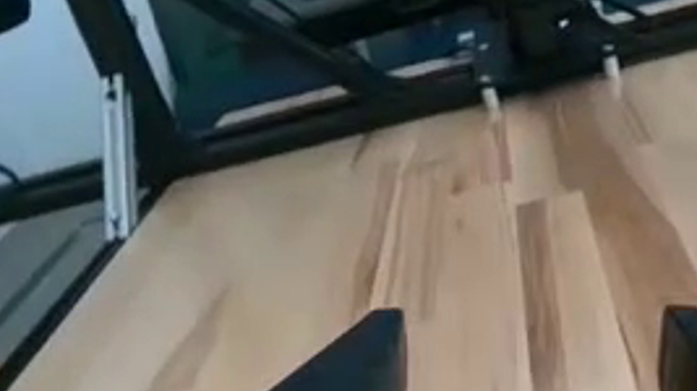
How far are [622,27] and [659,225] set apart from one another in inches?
12.69

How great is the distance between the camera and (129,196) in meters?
0.74

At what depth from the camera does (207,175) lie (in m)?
0.79

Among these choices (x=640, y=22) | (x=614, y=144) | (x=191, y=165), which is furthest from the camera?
(x=191, y=165)

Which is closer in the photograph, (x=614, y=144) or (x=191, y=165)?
(x=614, y=144)

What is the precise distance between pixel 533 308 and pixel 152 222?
15.45 inches

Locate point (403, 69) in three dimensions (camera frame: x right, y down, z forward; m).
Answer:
(0.061, -0.134, 0.903)

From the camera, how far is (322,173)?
0.70m

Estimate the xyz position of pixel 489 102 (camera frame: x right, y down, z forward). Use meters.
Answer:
(0.121, -0.079, 0.712)

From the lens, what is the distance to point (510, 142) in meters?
0.64

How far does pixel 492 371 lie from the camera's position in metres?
0.39

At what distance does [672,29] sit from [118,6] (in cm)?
47.3

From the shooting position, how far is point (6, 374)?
54.9cm

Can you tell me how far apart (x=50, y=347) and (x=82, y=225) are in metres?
0.21

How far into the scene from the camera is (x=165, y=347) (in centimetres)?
51.5

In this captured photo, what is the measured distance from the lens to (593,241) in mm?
466

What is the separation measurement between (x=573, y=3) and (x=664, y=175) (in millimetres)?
273

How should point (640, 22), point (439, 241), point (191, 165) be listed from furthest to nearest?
point (191, 165) → point (640, 22) → point (439, 241)

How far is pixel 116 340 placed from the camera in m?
0.55

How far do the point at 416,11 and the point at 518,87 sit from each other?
0.561 ft

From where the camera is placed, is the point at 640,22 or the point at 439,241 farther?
the point at 640,22

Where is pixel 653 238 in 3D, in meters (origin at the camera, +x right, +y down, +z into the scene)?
(0.168, 0.024, 0.447)
